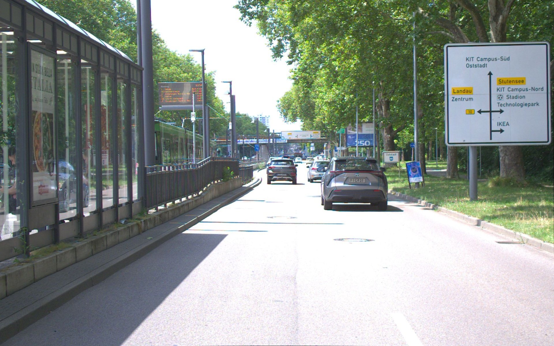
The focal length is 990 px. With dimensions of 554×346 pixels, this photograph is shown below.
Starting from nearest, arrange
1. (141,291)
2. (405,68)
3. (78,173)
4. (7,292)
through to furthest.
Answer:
(7,292) → (141,291) → (78,173) → (405,68)

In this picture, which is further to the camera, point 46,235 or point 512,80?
point 512,80

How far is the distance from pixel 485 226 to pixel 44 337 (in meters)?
15.6

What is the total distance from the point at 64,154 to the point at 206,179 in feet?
55.7

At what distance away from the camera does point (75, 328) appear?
8.67 metres

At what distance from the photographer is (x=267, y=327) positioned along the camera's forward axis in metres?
8.87

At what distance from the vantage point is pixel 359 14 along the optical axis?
142 feet

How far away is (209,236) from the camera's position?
18922 mm

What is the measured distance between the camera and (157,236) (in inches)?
679

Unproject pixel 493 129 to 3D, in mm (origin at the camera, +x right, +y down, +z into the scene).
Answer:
(6870, -1238, 31053)

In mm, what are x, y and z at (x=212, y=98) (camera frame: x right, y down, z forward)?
(-2147, -2412, 33930)

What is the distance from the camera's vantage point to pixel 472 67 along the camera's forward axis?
31.1 metres

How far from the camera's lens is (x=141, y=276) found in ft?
40.7

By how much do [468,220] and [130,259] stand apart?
13324 mm

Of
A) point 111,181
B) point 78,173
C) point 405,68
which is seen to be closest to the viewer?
point 78,173

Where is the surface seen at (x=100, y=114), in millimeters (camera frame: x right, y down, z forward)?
(-2960, -932, 16727)

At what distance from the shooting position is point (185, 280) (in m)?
12.1

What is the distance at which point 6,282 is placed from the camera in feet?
30.6

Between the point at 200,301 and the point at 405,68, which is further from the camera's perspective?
the point at 405,68

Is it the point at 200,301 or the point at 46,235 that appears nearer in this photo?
the point at 200,301

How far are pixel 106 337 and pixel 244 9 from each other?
32.1 m

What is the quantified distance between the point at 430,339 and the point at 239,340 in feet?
5.32

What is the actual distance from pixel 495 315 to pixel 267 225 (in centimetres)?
1247
